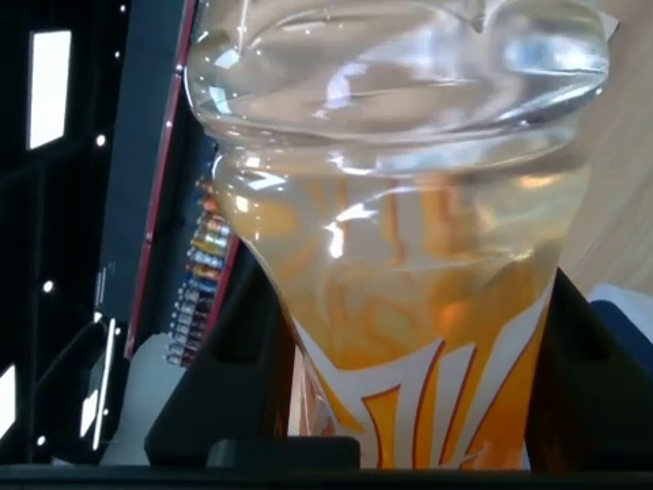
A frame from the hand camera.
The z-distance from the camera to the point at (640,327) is 0.13 metres.
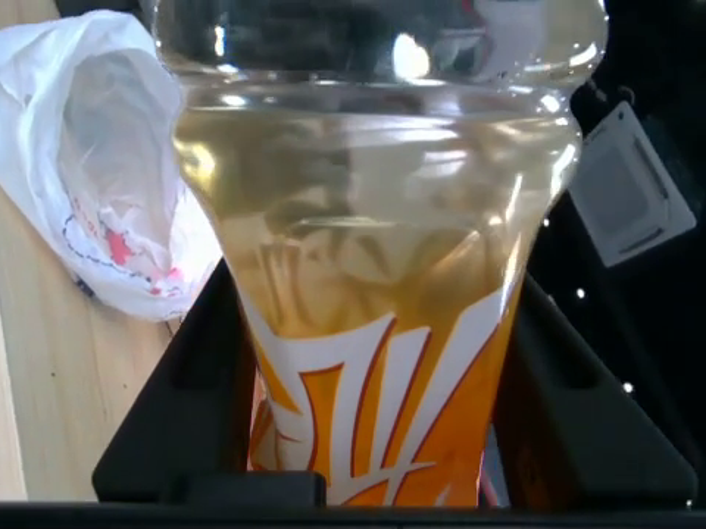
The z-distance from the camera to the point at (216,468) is 0.07 metres.
